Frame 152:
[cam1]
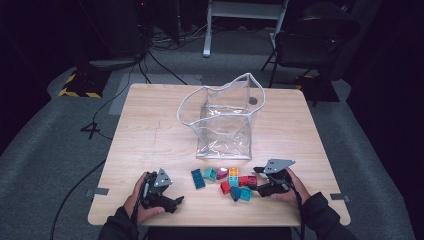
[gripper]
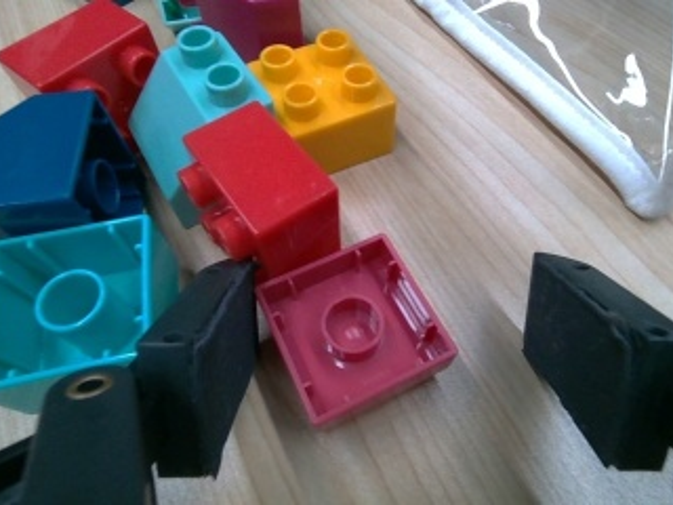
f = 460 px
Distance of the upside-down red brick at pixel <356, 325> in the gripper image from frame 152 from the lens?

~9.8 centimetres.

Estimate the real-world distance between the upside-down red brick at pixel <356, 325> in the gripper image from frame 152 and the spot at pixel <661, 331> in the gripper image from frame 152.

~5.5 centimetres.

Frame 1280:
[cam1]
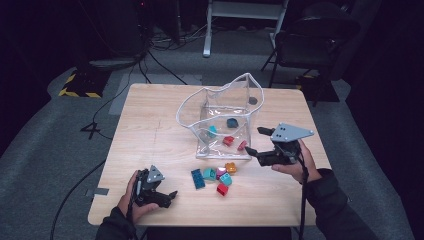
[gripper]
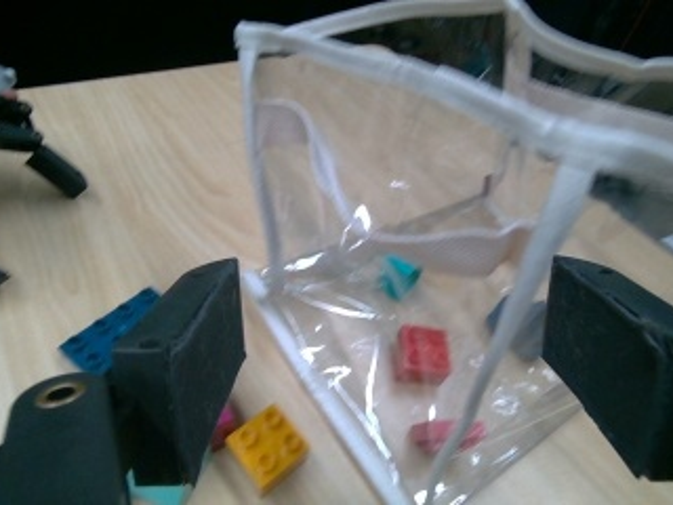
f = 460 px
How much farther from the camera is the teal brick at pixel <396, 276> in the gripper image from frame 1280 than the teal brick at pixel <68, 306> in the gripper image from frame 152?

23.7 centimetres.

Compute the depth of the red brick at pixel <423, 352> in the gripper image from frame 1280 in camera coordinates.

~28.4 centimetres.

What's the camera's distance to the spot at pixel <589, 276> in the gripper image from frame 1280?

~8.4 centimetres.

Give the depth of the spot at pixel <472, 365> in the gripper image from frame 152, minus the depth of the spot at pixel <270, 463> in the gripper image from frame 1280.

-12.7 centimetres.

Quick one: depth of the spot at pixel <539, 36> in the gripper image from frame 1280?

~24.0 centimetres.

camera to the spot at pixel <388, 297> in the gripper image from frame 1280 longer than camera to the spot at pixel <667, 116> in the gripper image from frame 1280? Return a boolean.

True

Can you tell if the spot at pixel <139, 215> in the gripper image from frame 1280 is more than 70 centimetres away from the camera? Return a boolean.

False

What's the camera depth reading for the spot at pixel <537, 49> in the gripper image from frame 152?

~15.4 centimetres.

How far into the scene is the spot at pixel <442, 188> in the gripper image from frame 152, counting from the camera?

~12.7 centimetres.

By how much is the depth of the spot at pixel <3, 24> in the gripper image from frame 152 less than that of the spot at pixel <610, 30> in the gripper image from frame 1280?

150.8 centimetres.

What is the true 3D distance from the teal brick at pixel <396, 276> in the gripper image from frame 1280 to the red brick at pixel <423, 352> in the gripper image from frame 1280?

~6.6 centimetres.

